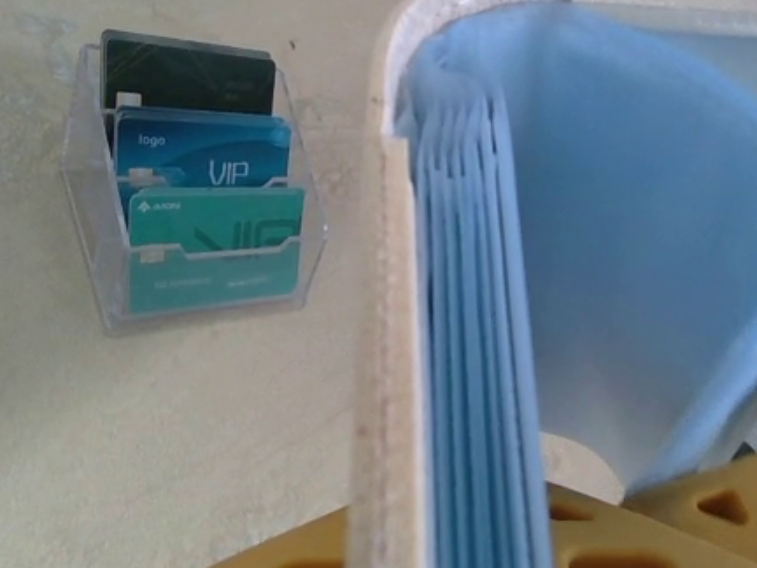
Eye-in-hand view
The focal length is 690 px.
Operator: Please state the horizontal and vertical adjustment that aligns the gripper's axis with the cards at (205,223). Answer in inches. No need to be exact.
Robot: 5 to the left, 2 down
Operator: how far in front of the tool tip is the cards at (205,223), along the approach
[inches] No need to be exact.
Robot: 9
